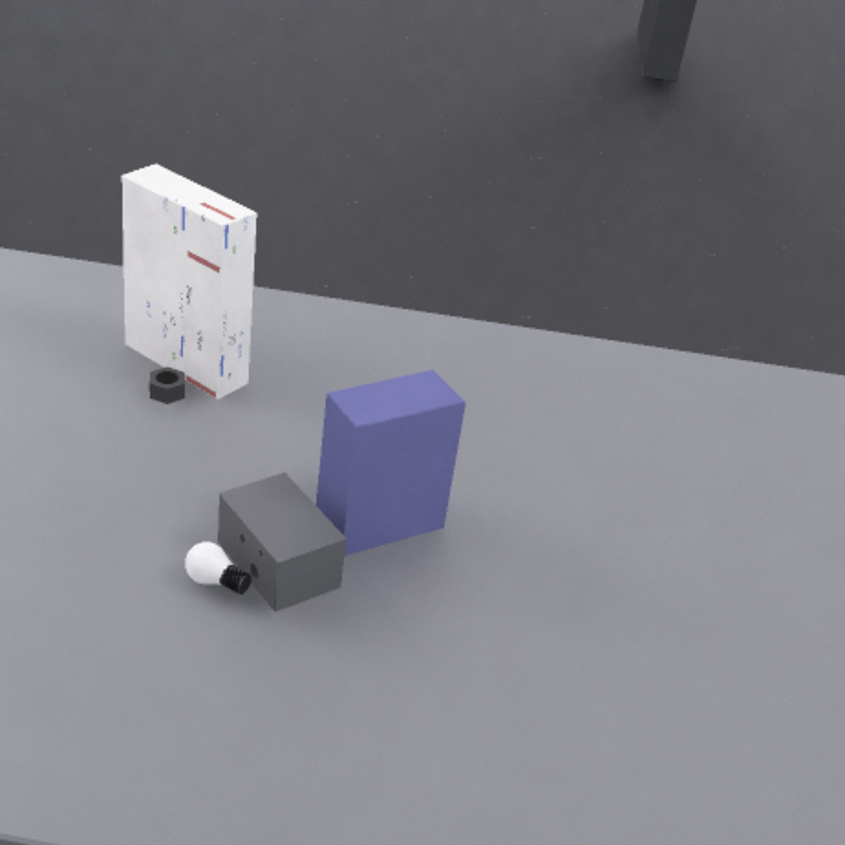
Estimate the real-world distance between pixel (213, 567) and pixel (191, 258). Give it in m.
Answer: 0.24
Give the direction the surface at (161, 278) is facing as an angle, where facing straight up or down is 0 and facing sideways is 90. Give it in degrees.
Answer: 90
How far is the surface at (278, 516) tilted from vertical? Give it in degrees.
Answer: 90
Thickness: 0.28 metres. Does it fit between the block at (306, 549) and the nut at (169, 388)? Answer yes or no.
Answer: No
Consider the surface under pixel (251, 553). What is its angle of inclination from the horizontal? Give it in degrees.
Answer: 90
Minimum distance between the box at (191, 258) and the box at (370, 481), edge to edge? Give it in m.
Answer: 0.15
